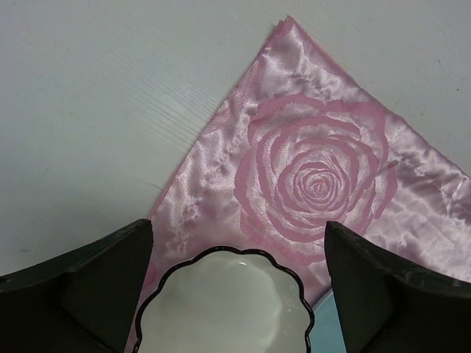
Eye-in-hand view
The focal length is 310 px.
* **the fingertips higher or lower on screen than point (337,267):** Higher.
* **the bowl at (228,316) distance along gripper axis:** 0.7cm.
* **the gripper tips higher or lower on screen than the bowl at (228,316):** Higher.
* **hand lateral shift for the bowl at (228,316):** Left by 1.2cm.
